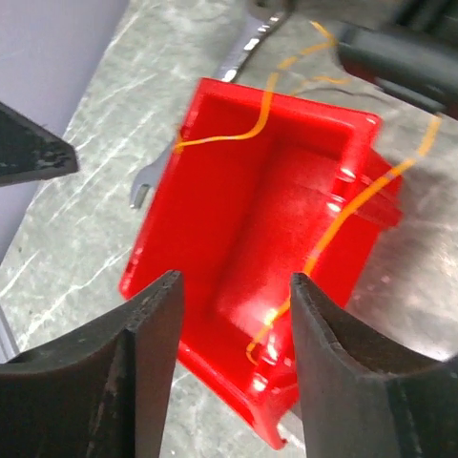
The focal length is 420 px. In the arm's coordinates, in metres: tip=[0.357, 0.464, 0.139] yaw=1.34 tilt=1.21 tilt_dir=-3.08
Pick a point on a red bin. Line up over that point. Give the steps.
Red bin: pixel (253, 195)
Going straight down, the gripper lands at: (368, 298)
Gap right in the picture ≈ -0.079 m
Gap up in the picture ≈ 0.078 m
Picture right, in the arm's axes = (cos(yaw), sin(yaw)) = (cos(1.34), sin(1.34)) = (0.229, 0.973)
Picture up, in the arm's axes = (-sin(yaw), cos(yaw)) = (-0.973, 0.229)
Move = gap right × picture right + gap up × picture up = -0.079 × (0.229, 0.973) + 0.078 × (-0.973, 0.229) = (-0.094, -0.059) m
New position = tip + move = (0.357, 0.464) + (-0.094, -0.059) = (0.263, 0.405) m
Length of the move = √((-0.094)² + (-0.059)²) = 0.111 m
Lined up before the move (within 0.02 m)? 0.111 ≥ 0.02, so no
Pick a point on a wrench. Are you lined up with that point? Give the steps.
Wrench: pixel (261, 24)
Going straight down, the gripper lands at: (368, 298)
Gap right in the picture ≈ -0.068 m
Gap up in the picture ≈ 0.217 m
Picture right, in the arm's axes = (cos(yaw), sin(yaw)) = (cos(1.34), sin(1.34)) = (0.229, 0.973)
Picture up, in the arm's axes = (-sin(yaw), cos(yaw)) = (-0.973, 0.229)
Move = gap right × picture right + gap up × picture up = -0.068 × (0.229, 0.973) + 0.217 × (-0.973, 0.229) = (-0.227, -0.016) m
New position = tip + move = (0.357, 0.464) + (-0.227, -0.016) = (0.130, 0.448) m
Length of the move = √((-0.227)² + (-0.016)²) = 0.228 m
Lined up (within 0.02 m)? 0.228 ≥ 0.02, so no
